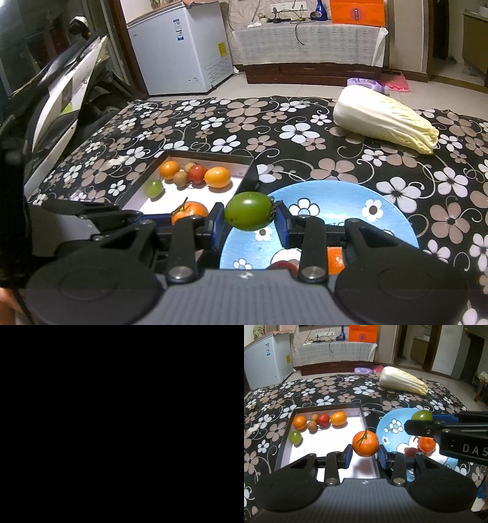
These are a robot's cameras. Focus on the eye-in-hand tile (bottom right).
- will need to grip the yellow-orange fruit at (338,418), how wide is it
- I'd say 0.038 meters.
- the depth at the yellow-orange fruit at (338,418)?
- 0.251 meters from the camera.
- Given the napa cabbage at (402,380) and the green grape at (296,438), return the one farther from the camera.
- the napa cabbage
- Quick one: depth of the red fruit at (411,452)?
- The depth is 0.193 meters.
